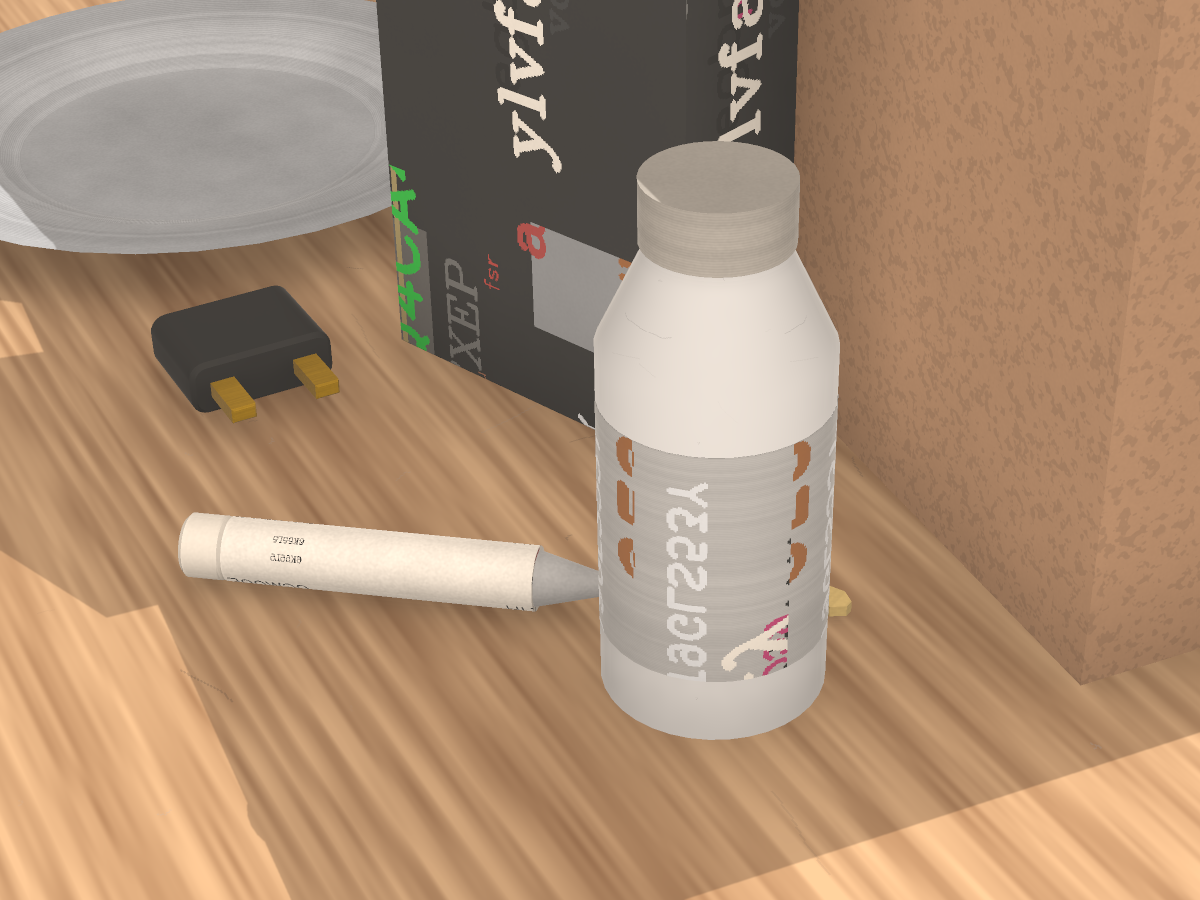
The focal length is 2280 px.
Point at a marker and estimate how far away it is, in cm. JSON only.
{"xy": [380, 563], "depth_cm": 49.5}
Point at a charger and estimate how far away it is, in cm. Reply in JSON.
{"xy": [244, 351], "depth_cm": 56.7}
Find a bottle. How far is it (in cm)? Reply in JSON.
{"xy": [715, 452], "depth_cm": 42.4}
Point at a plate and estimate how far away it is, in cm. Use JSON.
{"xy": [190, 124], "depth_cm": 70.4}
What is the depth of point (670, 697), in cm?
45.8
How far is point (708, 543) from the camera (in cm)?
43.5
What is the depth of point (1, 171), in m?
0.67
